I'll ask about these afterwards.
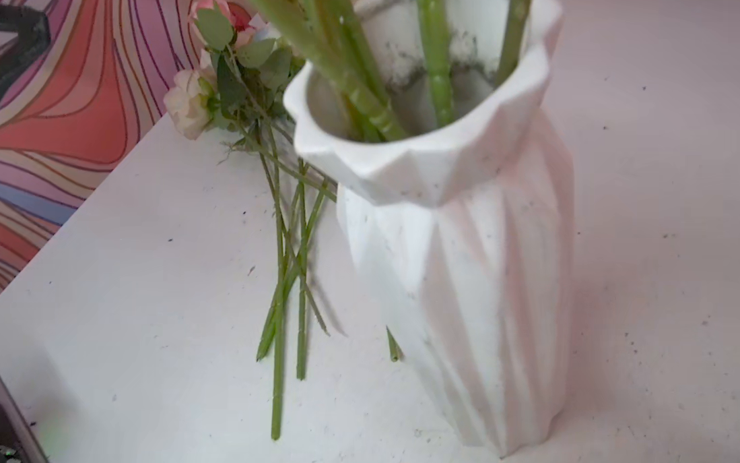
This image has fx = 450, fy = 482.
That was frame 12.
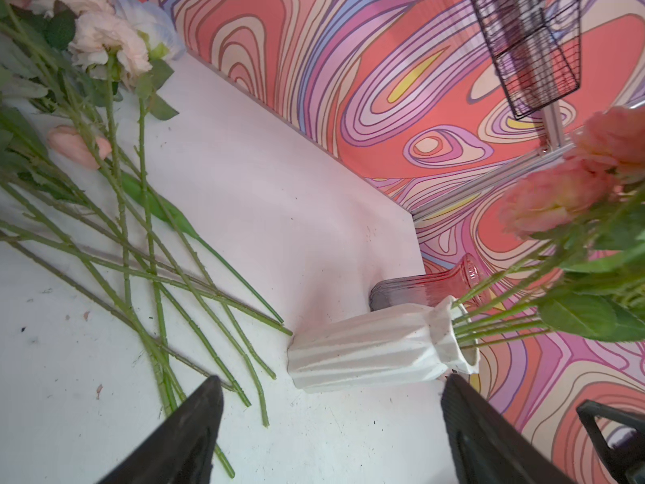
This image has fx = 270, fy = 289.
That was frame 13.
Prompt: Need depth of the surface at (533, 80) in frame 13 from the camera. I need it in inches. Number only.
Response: 21.3

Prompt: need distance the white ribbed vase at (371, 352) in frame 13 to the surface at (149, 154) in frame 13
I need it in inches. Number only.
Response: 14.0

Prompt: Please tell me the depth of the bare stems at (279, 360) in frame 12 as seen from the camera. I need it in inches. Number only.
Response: 14.1

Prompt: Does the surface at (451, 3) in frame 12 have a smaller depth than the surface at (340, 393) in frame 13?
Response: Yes

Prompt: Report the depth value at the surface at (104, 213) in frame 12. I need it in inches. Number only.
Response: 22.3

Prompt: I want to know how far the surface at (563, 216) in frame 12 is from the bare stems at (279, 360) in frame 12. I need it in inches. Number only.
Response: 10.9

